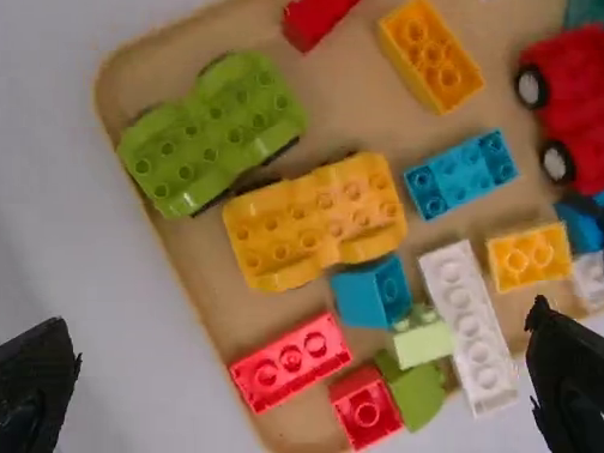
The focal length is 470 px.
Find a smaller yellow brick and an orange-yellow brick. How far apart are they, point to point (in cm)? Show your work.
Smaller yellow brick: at (529, 257), depth ≈ 27.0 cm
Orange-yellow brick: at (432, 56), depth ≈ 27.1 cm
Gap across the image ≈ 12.9 cm
Depth gap = 27.1 - 27.0 = 0.1 cm
Straight-line distance = √(gap across the image² + depth gap²) = √(12.9² + 0.1²) = 12.9 cm
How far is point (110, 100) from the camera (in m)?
0.267
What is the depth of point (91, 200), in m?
0.272
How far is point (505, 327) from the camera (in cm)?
28.9
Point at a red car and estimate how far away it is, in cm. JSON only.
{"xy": [589, 107], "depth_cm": 27.2}
